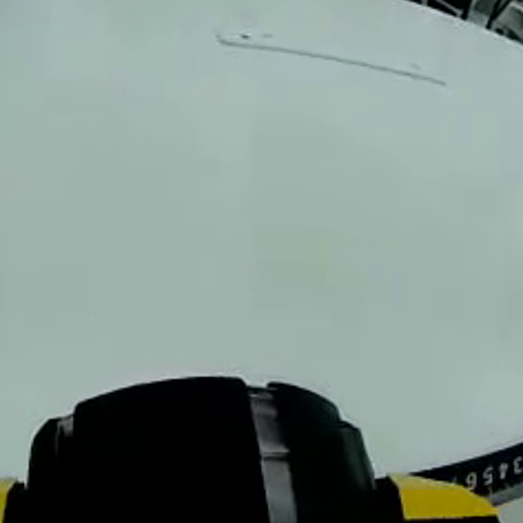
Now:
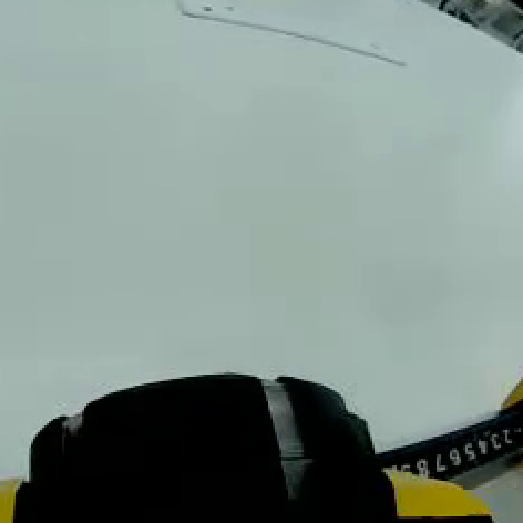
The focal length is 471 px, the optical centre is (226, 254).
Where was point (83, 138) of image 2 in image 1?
[118, 166]
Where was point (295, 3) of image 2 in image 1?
[336, 28]
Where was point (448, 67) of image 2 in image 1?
[492, 85]
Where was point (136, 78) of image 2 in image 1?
[173, 107]
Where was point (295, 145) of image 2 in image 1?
[331, 167]
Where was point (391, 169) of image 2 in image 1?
[429, 189]
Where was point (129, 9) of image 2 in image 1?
[169, 41]
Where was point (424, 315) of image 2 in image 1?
[459, 336]
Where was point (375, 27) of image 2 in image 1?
[417, 49]
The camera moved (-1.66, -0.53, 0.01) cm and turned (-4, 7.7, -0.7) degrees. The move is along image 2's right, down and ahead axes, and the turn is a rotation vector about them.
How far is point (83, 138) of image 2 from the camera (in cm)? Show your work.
Same point in image 1: (118, 166)
Lens distortion: too large to triangulate
Depth ≈ 25.4 cm
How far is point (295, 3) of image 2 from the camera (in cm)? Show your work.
Same point in image 1: (336, 28)
Lens distortion: too large to triangulate
Depth ≈ 51.9 cm
